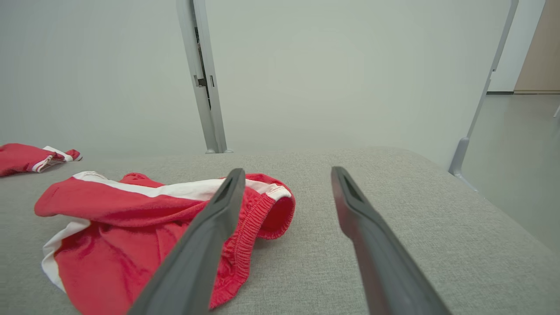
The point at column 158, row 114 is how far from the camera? 74.3 centimetres.
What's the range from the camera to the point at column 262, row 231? It's 23.9 centimetres away.
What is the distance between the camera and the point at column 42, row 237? It's roughly 26.0 centimetres from the lens.
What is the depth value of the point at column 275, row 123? 77.0 centimetres, roughly.
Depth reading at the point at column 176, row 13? 61.8 centimetres or so.
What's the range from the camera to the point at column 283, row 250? 24.4 centimetres.
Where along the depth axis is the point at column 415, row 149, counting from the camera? I'd estimate 85.7 centimetres.
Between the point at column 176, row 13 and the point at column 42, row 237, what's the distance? Somewhere around 63.5 centimetres.
